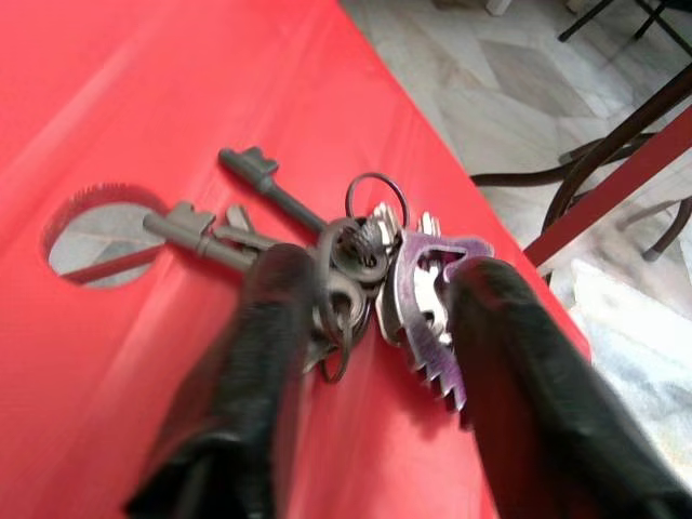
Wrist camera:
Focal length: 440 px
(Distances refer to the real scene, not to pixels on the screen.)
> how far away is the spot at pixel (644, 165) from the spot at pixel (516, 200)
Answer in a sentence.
It's about 625 millimetres.
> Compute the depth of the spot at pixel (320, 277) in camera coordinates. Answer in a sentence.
The depth is 124 millimetres.
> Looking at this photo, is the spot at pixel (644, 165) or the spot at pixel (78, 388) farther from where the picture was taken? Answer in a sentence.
The spot at pixel (644, 165) is deeper.
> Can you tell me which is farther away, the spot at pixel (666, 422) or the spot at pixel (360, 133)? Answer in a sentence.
The farther one is the spot at pixel (666, 422).
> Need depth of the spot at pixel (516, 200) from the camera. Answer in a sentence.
It's about 885 millimetres away.
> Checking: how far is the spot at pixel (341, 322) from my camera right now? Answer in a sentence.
The camera is 120 millimetres from the spot at pixel (341, 322).
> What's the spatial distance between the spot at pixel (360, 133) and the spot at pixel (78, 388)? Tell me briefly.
~129 millimetres
